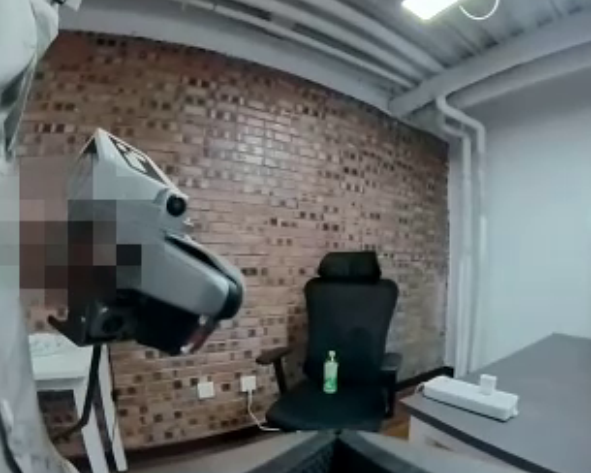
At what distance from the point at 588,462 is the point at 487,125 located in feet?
8.330

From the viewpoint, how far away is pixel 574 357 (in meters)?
0.687

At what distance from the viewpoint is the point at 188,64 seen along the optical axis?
1.541 meters

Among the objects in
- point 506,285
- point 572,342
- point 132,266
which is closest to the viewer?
point 132,266

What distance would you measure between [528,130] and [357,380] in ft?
7.119

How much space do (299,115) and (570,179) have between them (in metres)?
1.852

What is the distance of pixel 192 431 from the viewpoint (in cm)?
135.1

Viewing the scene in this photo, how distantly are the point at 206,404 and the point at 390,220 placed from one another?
1.716 meters

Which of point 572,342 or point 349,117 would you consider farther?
point 349,117

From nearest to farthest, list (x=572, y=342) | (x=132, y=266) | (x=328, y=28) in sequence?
(x=132, y=266), (x=572, y=342), (x=328, y=28)

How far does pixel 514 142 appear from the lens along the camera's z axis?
74.31 inches

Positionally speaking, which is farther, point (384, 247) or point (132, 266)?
point (384, 247)

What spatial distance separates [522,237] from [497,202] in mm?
351

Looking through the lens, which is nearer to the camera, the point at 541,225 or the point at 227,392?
the point at 227,392

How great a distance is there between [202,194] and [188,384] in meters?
0.986

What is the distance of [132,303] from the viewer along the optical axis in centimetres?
20.7

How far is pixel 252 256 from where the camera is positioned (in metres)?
1.617

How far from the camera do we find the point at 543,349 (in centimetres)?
81.0

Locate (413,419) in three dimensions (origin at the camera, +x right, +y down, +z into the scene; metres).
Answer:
(0.259, 0.406, 0.537)

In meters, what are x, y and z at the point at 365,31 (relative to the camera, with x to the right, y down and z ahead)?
(0.392, -1.295, 1.672)

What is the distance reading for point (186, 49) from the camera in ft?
5.061

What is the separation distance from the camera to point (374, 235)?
2.018 meters

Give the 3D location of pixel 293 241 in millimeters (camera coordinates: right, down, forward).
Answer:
(-12, 27, 1735)
